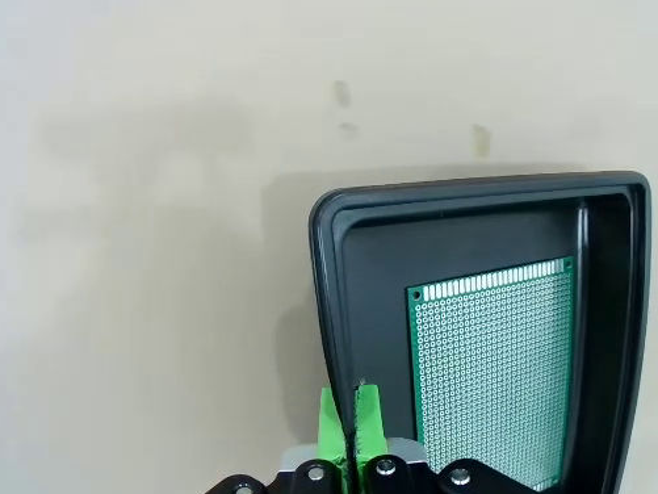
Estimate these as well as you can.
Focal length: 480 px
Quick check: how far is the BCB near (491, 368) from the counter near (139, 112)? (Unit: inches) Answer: 6.4
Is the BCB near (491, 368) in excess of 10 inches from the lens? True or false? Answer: false
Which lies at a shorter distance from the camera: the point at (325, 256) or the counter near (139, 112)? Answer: point at (325, 256)
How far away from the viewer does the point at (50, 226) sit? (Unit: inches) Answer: 6.2
